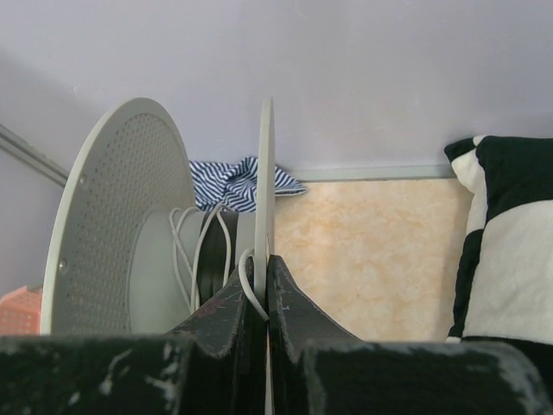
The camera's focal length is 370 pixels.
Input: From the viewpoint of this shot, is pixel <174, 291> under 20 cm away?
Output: Yep.
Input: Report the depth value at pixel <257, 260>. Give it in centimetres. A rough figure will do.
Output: 12 cm from the camera.
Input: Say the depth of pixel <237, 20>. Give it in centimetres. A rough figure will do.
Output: Somewhere near 46 cm.
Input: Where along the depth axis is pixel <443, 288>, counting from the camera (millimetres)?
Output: 546 mm or so.
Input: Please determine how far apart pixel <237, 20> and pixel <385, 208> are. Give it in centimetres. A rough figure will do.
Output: About 37 cm, straight-line.
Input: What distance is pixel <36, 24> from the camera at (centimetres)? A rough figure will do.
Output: It's 50 cm away.
